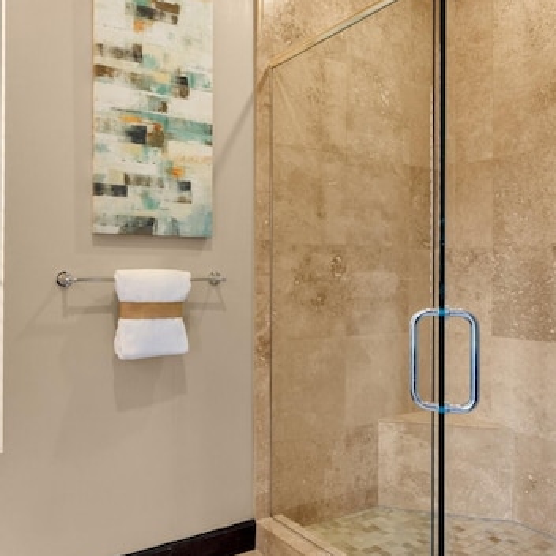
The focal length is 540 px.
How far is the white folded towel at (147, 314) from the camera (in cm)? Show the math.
Edges: (151, 268), (151, 358)
Physical size ≈ 29.9 cm
Size in pixels = 358 - 268 = 90 px
Depth = focal length · physical size / size in pixels = 540 · 29.9 / 90 = 179.4 cm
